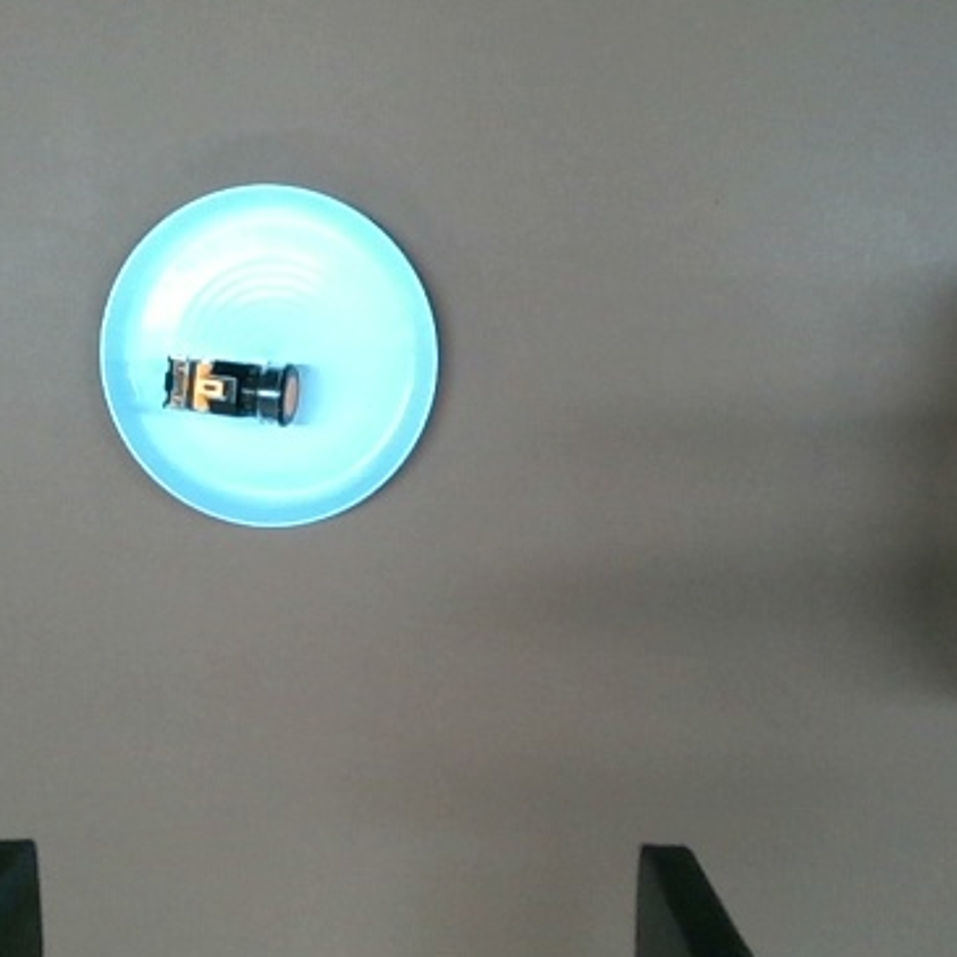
Tell me which way the orange switch at x=237, y=389 should move sideways to be centred in the frame.
right

Is the blue plate at x=263, y=271 too wide for a parallel gripper with a 10 inches stroke? Write 1 for yes and 0 for no.
0

The spot occupied by the blue plate at x=263, y=271 is where the orange switch at x=237, y=389 needs to end up; what move in the camera's left/right, up/down and forward/back directions gets it there? Round it.
right: 0 inches; up: 3 inches; forward: 1 inch

